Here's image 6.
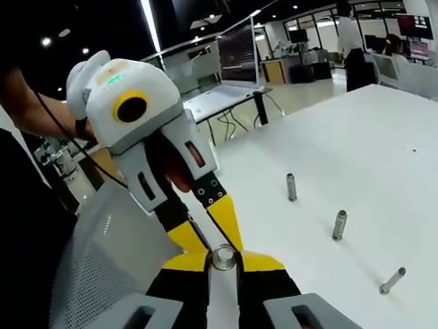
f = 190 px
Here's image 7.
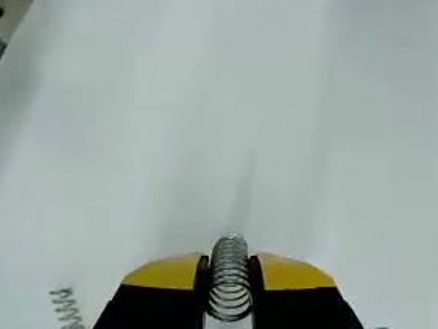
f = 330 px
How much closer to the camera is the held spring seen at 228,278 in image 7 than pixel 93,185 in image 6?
75.6 inches
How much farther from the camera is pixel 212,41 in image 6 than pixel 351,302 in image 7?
198.6 inches
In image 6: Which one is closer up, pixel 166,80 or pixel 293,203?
Pixel 166,80
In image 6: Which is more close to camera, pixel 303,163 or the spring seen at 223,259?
The spring seen at 223,259
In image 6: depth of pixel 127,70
About 4.1 inches
